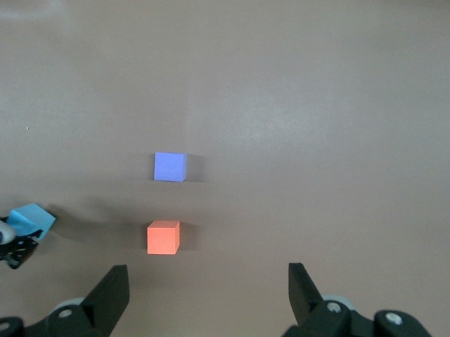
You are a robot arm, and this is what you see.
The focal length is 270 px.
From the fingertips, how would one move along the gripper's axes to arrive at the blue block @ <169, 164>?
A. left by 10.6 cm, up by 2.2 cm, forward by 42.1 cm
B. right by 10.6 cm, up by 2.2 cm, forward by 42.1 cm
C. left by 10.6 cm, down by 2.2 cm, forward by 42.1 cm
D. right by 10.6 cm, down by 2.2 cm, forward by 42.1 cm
A
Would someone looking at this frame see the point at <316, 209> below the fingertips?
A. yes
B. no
B
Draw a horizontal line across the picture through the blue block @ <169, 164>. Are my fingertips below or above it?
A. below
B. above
A
